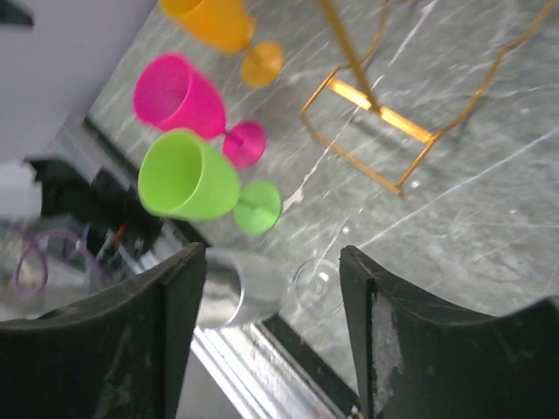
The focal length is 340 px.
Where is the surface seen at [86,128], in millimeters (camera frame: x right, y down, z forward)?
(-410, -161, 701)

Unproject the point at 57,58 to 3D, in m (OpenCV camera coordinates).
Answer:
(-0.436, -0.284, 0.647)

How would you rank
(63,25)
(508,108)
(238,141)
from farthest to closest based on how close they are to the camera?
(63,25) > (238,141) > (508,108)

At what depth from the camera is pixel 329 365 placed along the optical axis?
1.272ft

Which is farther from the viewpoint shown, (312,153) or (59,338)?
(312,153)

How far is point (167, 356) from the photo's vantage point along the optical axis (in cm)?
10.2

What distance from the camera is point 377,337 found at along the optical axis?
9.5cm

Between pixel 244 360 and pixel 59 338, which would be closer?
pixel 59 338

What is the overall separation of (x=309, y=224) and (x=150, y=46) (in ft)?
1.61

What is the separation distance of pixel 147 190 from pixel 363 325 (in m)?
0.30

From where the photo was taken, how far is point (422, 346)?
0.223 feet

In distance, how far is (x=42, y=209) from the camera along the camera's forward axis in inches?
17.75

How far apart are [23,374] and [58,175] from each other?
495 mm

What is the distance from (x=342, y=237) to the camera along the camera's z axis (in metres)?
0.41

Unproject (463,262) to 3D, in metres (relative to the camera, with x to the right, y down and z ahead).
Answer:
(0.183, 0.057, 0.352)

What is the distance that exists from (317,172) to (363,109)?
0.10m

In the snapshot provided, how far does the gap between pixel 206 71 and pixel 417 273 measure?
1.493 feet

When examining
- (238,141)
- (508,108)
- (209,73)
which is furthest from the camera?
(209,73)

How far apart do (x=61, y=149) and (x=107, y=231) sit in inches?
10.75

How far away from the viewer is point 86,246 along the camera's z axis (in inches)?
23.78

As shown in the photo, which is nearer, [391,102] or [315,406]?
[315,406]

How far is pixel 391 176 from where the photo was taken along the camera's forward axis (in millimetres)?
402

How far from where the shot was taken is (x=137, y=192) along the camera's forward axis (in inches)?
23.13
